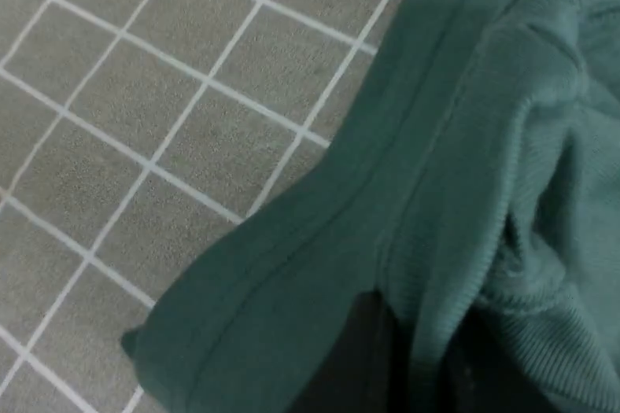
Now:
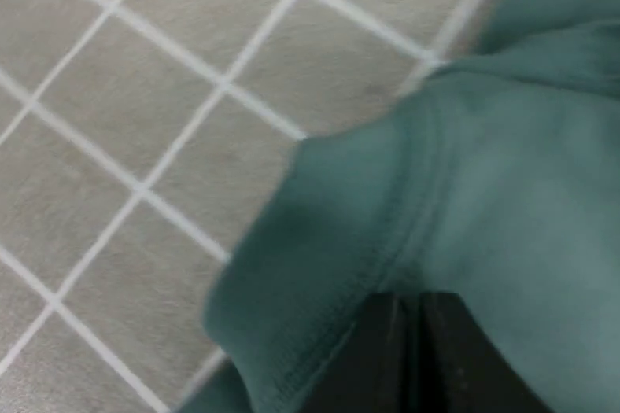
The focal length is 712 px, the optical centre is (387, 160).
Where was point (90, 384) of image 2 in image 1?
[119, 309]
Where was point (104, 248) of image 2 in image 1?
[124, 211]
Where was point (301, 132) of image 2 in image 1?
[267, 108]
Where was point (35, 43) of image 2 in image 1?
[64, 68]
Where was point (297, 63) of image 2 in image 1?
[261, 59]
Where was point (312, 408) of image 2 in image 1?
on the gripper
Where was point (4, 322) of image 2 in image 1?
[52, 274]
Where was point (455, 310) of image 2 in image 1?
on the gripper
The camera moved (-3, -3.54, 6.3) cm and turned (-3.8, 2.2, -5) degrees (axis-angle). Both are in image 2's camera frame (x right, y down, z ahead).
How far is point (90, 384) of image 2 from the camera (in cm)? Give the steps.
In image 1: (119, 309)
Lens distortion: small
With the camera's turn undone = (119, 309) rotated by (3.8, -2.2, 5) degrees = (80, 237)
Disparity in y = 237 - 384 = -147 px
Pixels from centre = 237 - 160 = 77 px
Depth = (focal length * move down - pixels from centre * move ahead) / disparity = (712 * (-3.54) - 77 * 6.3) / (-147) = (-2520.48 - 485.1) / (-147) = -3005.58 / (-147) = 20.4 cm
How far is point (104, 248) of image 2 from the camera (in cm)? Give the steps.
In image 1: (124, 211)
Lens distortion: small
With the camera's turn undone = (124, 211) rotated by (3.8, -2.2, 5) degrees = (91, 140)
Disparity in y = 140 - 248 = -108 px
Pixels from centre = 140 - 160 = -20 px
Depth = (focal length * move down - pixels from centre * move ahead) / disparity = (712 * (-3.54) - (-20) * 6.3) / (-108) = (-2520.48 - (-126)) / (-108) = -2394.48 / (-108) = 22.2 cm
